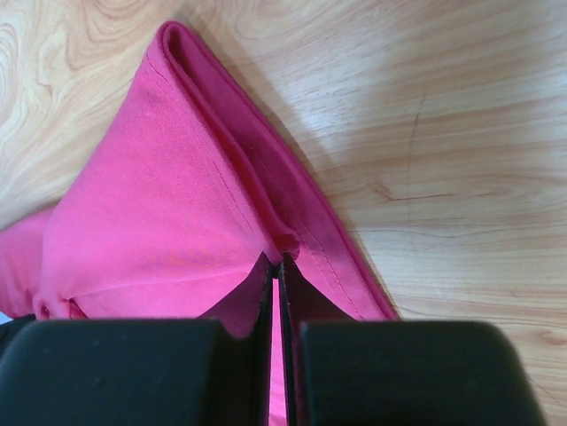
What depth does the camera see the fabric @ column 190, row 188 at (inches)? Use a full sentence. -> The camera sees the fabric @ column 190, row 188 at a depth of 6 in.
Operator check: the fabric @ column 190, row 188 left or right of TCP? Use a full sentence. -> Aligning the TCP with the fabric @ column 190, row 188 requires a shift to the left.
